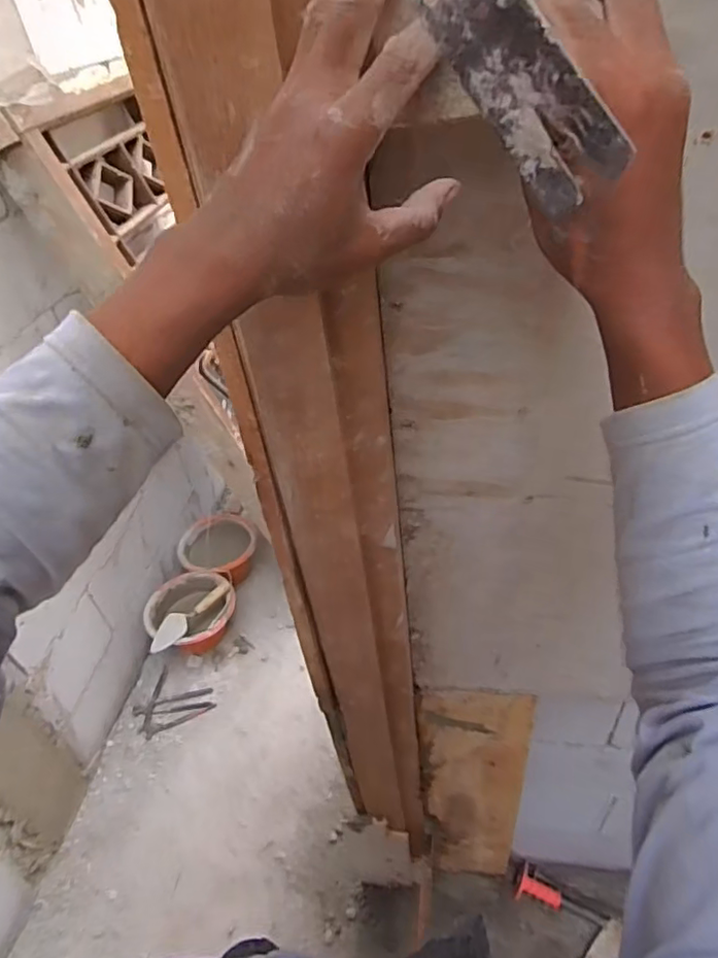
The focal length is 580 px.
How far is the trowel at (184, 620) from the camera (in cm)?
174.9
